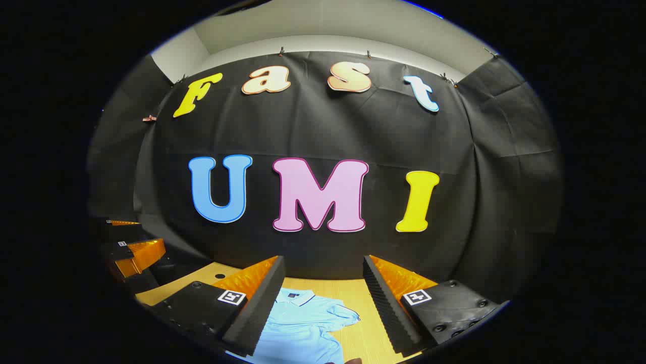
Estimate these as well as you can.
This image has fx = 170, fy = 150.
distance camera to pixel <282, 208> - 59.3 centimetres
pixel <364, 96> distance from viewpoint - 62.5 centimetres
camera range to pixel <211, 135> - 58.4 centimetres
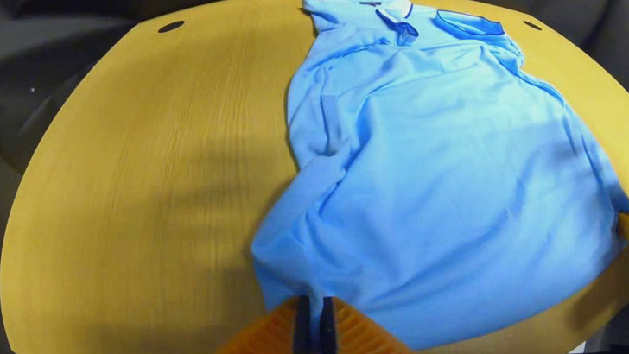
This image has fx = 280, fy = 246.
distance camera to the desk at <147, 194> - 19.4 centimetres
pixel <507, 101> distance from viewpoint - 23.6 centimetres
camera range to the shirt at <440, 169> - 18.9 centimetres
